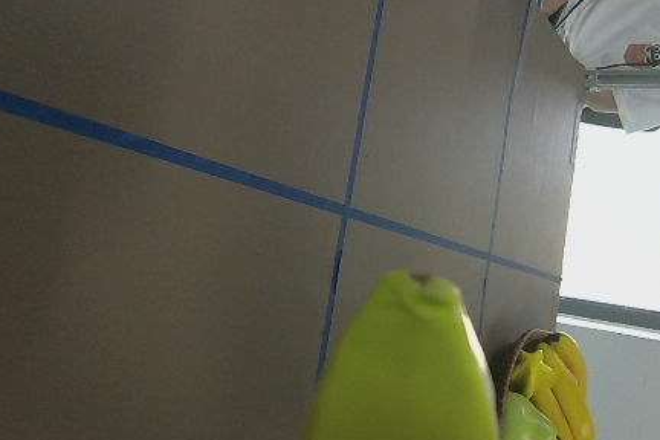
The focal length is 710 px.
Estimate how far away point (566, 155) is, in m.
1.26
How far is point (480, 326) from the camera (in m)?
0.96
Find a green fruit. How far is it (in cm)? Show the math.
Position in the image: (401, 439)
Edges: (318, 397), (492, 397)
Apparent size = 492 - 318 = 174 px
Physical size ~ 3.2 cm
Distance = focal length * physical size / apparent size = 710 * 3.2 / 174 = 13.1 cm
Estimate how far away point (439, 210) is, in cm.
82.9
